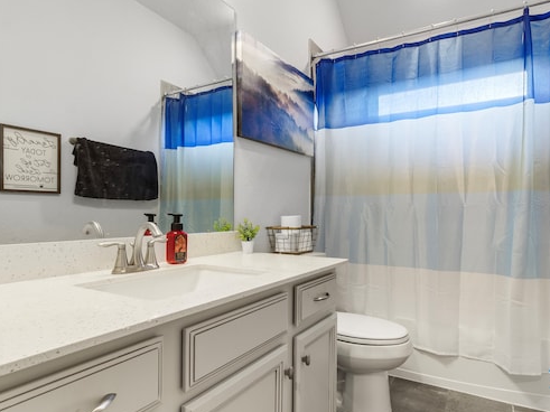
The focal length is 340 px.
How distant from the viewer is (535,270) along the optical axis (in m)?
1.67

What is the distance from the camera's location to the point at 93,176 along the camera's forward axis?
1114 millimetres

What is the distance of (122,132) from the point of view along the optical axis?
1.20 m

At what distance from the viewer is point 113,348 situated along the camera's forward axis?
24.6 inches

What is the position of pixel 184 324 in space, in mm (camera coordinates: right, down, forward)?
(-196, 258, 764)

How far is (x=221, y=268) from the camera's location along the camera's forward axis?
4.08ft

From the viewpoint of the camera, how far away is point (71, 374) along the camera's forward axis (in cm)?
56

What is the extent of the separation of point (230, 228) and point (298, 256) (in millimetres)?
356

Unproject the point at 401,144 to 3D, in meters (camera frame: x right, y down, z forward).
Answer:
(0.78, -0.38, 2.04)

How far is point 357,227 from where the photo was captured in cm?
218

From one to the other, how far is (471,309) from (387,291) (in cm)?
47

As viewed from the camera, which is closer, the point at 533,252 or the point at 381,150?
the point at 533,252

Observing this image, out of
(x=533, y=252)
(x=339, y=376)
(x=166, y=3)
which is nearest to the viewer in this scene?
(x=166, y=3)

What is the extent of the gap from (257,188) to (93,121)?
874mm

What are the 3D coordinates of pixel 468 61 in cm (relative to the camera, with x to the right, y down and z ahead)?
(110, -82, 184)

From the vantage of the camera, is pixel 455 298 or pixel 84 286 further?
pixel 455 298

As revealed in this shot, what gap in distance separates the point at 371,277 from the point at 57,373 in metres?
1.86

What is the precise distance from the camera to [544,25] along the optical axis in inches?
65.4

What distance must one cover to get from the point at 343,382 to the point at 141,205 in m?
1.46

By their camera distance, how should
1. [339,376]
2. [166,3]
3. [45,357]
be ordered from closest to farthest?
[45,357]
[166,3]
[339,376]

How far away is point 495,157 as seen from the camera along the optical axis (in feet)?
5.84

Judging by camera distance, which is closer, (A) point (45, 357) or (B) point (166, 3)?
(A) point (45, 357)

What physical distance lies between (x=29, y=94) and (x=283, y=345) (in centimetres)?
103
